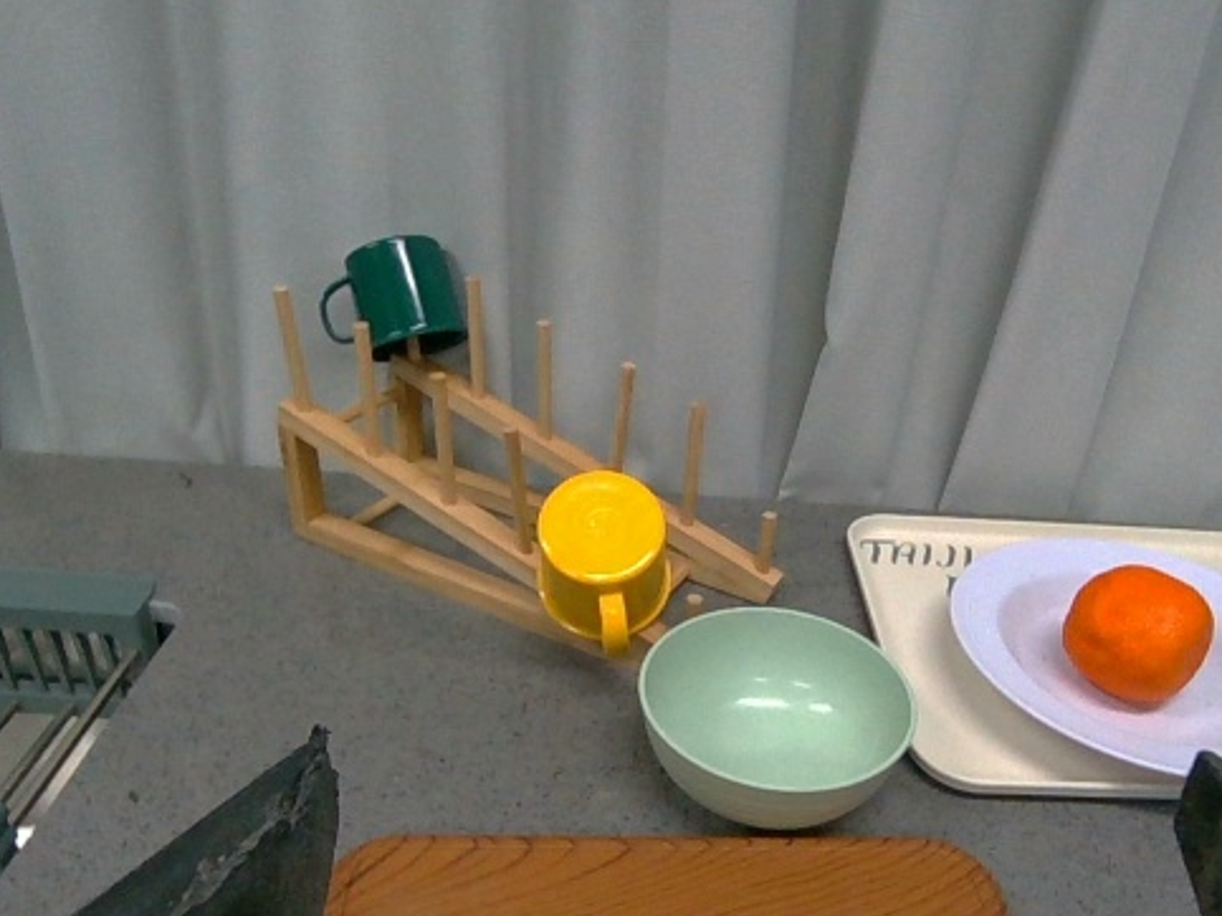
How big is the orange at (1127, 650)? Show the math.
Real size ≈ 7.4 cm
Opposite edges: (1107, 692), (1166, 574)
Size in the image = sqrt((1166 - 1107)^2 + (692 - 574)^2) = 132 px
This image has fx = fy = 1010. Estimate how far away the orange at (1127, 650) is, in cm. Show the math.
Depth = focal length * real size / size in the image = 1010 * 7.4 / 132 = 56.6 cm
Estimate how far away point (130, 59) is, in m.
0.638
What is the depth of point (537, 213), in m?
0.683
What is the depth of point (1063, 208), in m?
0.641
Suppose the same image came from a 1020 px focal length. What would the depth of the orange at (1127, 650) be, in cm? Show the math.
Depth = focal length * real size / size in the image = 1020 * 7.4 / 132 = 57.2 cm
